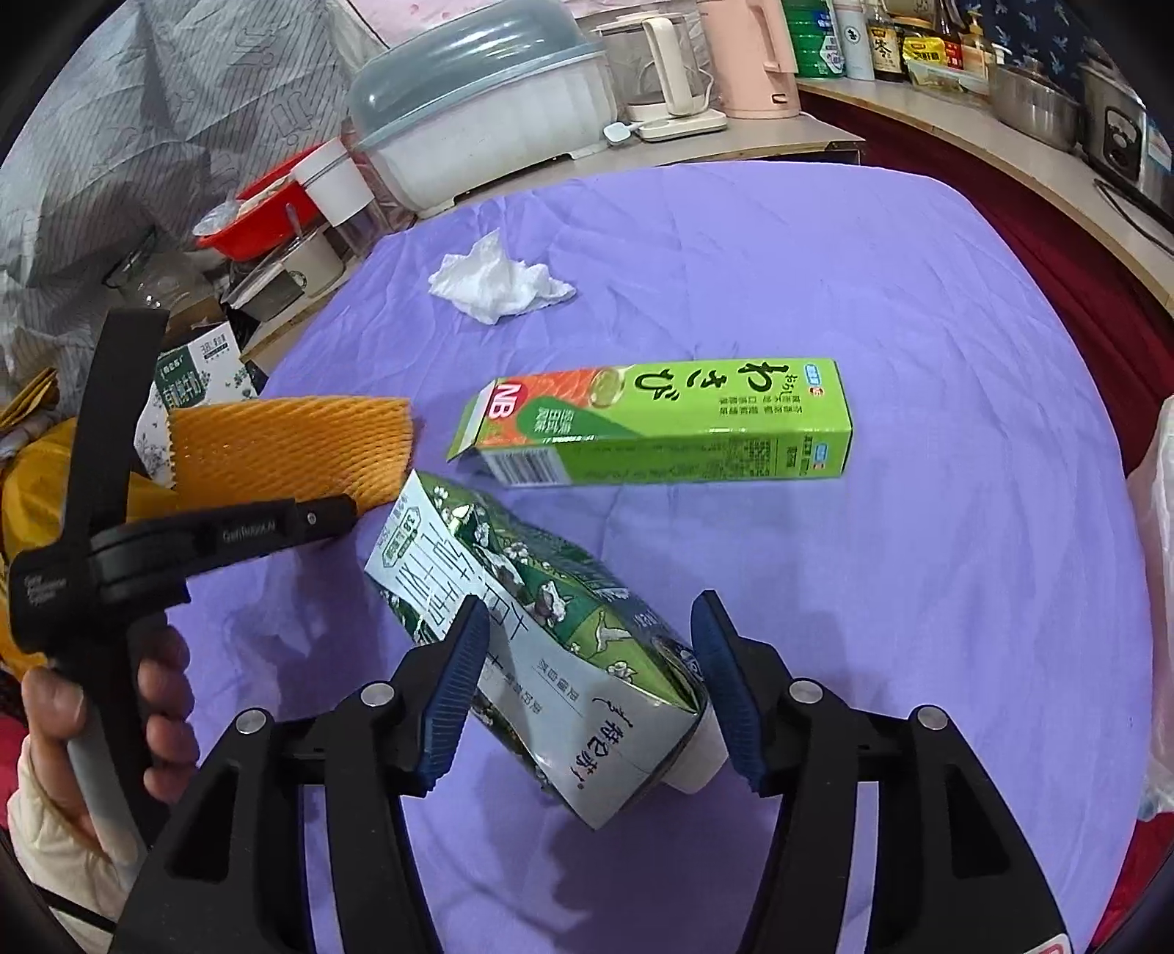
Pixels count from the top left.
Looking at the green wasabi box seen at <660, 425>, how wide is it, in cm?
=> Around 4.8 centimeters.
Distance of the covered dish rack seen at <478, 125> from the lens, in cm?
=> Around 46.9 centimeters.
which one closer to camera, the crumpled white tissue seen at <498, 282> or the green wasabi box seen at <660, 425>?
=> The green wasabi box.
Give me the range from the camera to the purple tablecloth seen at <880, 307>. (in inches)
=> Around 7.9 inches.
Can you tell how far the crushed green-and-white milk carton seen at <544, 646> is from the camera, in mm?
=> Around 113 millimeters.
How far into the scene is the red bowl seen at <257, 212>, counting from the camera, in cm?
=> Around 44.2 centimeters.
